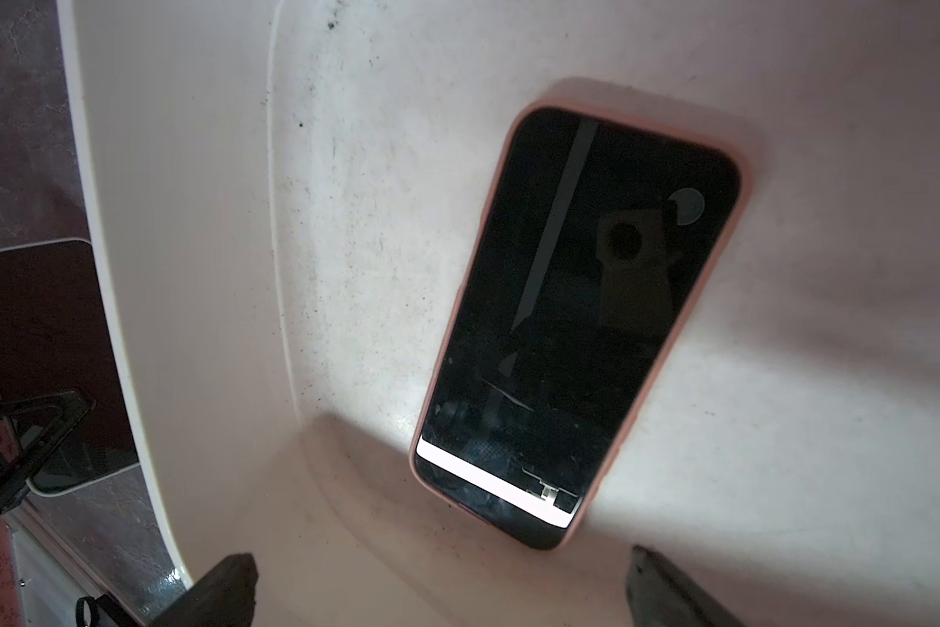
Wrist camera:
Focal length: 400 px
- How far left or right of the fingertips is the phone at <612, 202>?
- right: 2.3 in
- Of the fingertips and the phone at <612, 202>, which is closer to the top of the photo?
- the phone at <612, 202>
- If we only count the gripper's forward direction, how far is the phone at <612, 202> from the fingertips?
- ~3.2 in
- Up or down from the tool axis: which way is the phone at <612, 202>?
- up
